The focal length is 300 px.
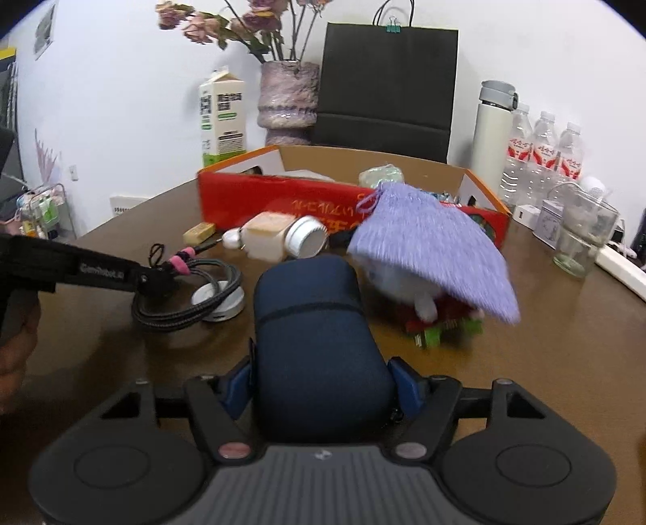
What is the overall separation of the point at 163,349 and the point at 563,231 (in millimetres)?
453

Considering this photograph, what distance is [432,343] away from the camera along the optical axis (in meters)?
0.18

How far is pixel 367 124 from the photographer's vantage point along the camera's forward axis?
48.1cm

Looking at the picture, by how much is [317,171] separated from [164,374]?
408 mm

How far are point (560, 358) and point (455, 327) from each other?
0.10 metres

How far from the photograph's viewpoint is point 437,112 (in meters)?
0.42

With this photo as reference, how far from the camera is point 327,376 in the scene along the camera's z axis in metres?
0.11

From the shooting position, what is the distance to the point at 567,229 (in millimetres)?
288

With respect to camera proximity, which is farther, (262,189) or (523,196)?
(523,196)

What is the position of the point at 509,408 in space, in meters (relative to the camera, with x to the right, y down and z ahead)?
(0.058, 0.037, 0.077)

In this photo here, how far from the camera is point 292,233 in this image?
260mm

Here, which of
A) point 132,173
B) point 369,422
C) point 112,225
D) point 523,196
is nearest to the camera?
point 369,422

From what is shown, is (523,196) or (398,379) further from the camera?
(523,196)

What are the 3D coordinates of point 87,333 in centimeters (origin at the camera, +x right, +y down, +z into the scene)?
(-18.8, 3.4, 18.2)

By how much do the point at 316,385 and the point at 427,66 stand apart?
0.53 m

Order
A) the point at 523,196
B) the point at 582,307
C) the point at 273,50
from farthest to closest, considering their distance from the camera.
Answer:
the point at 523,196 > the point at 273,50 > the point at 582,307

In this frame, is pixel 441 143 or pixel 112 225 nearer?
pixel 112 225

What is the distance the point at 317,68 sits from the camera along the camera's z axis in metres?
0.48

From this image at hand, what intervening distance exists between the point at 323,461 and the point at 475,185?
0.40 m

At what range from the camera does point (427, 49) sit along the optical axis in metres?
0.36

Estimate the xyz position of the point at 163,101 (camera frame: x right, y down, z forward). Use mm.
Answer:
(-495, -580, 689)

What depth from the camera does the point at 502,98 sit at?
0.34 metres

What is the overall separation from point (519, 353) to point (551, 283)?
157mm
